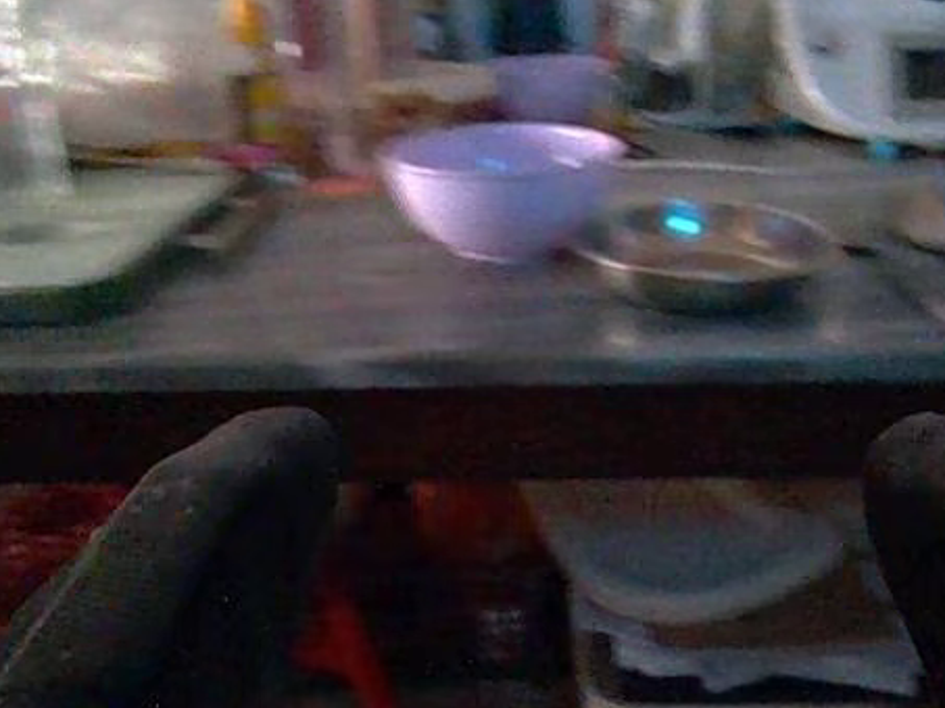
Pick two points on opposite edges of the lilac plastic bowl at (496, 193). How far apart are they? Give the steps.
Real span ≈ 12.5 cm
Opposite edges: (391, 193), (606, 193)
Span in pixels = 606 − 391 = 215 px
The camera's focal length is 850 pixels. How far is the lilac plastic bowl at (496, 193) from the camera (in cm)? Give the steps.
Depth = focal length × real span ÷ span in pixels = 850 × 12.5 ÷ 215 = 49.4 cm
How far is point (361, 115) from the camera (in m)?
0.71
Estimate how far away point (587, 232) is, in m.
0.51
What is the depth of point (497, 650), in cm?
104.9
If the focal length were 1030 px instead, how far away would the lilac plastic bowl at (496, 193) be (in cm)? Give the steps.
Depth = focal length × real span ÷ span in pixels = 1030 × 12.5 ÷ 215 = 59.9 cm
